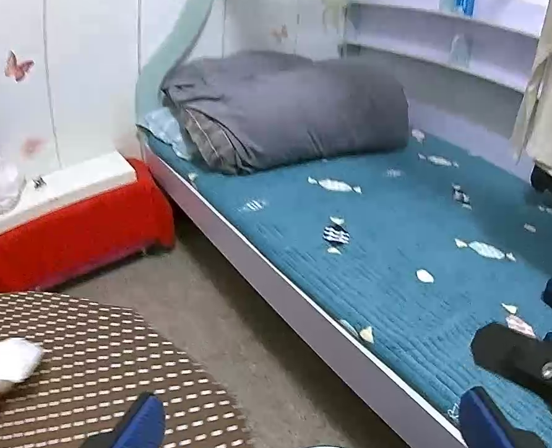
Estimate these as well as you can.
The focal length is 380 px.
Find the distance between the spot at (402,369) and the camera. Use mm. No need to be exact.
579
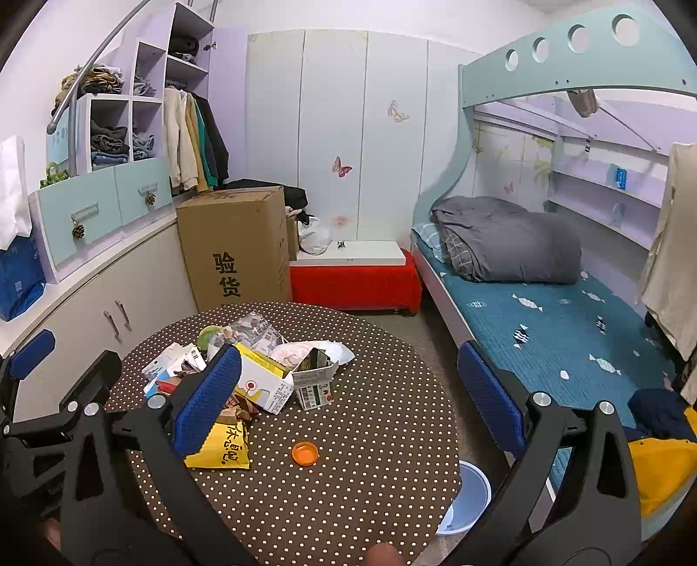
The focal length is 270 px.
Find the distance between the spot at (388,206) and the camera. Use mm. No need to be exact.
1755
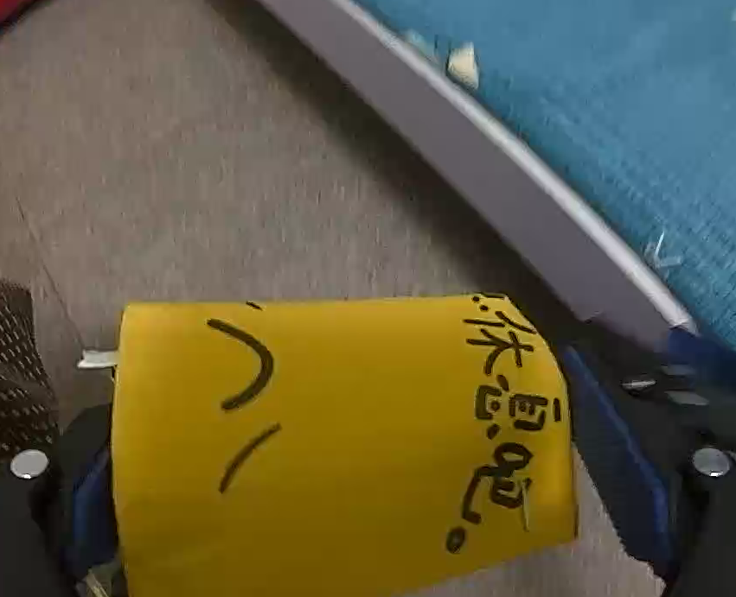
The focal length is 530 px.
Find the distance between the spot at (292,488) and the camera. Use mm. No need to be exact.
85
